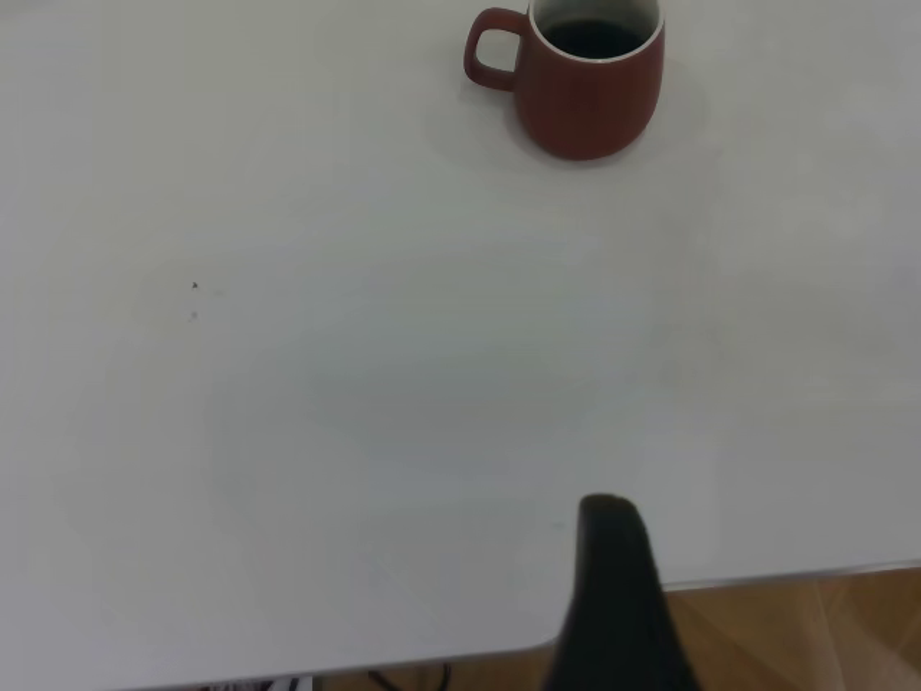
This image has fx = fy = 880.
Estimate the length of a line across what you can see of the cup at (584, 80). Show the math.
Physical size ≈ 13.0 cm
Edges: (472, 80), (661, 80)
Size in the image = 661 − 472 = 189 px
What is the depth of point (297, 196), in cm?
58.9
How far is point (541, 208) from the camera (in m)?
0.577
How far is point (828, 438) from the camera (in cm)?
49.9
